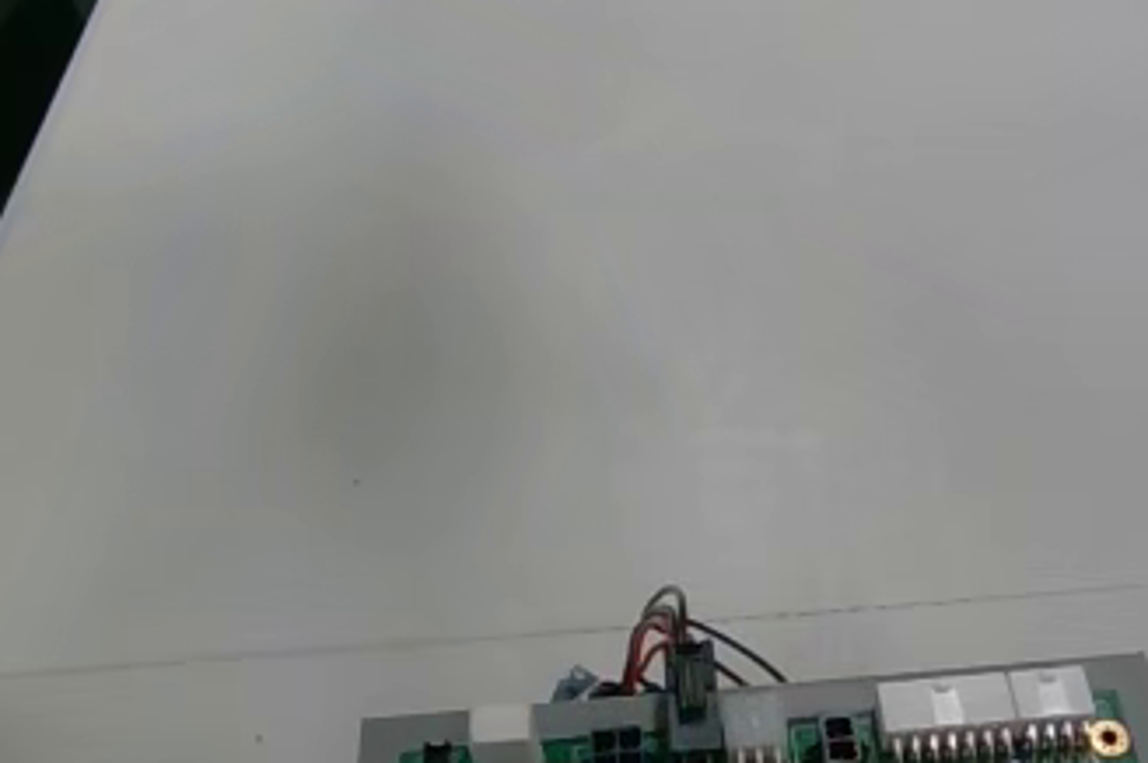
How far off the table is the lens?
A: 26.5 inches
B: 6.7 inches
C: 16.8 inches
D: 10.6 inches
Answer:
C
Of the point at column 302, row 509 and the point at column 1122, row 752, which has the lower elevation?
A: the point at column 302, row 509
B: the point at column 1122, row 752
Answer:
A
